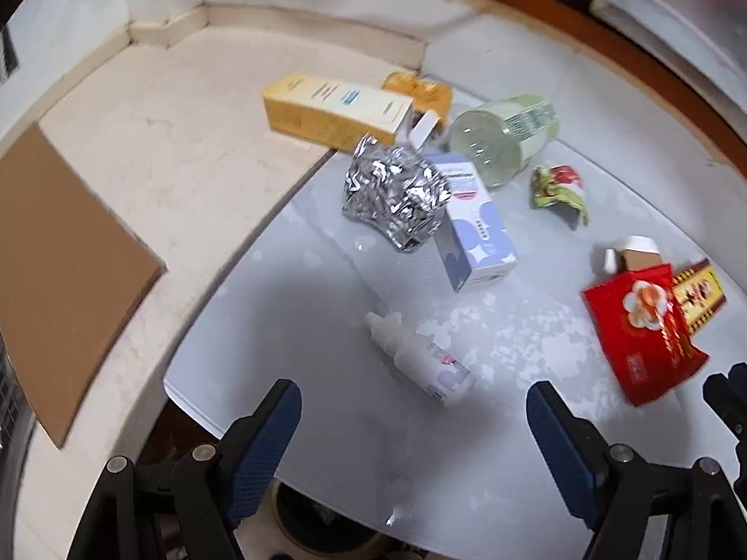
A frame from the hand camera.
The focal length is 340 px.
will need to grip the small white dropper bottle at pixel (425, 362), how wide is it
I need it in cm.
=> about 2.7 cm
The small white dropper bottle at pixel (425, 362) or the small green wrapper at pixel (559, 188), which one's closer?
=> the small white dropper bottle
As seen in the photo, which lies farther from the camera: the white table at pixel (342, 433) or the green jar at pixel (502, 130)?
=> the green jar
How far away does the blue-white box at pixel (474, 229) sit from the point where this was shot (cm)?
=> about 20.9 cm
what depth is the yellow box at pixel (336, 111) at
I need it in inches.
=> about 8.8 in
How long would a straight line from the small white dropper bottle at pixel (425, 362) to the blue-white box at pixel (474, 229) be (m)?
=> about 0.087 m
